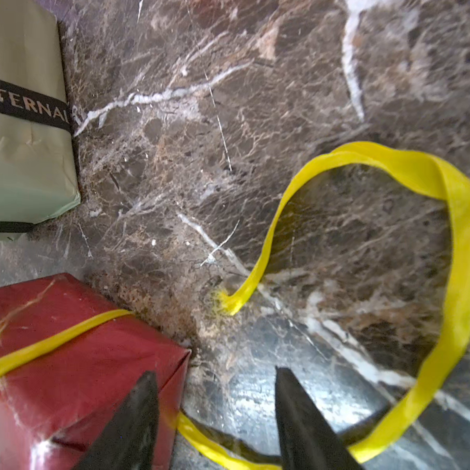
- To centre the yellow ribbon at (422,172) by trimming the frame, which side should I trim, right or left?
= left
- Is nudging the yellow ribbon at (422,172) to the left in the camera frame the way to close the gap between it and the gripper?
= yes
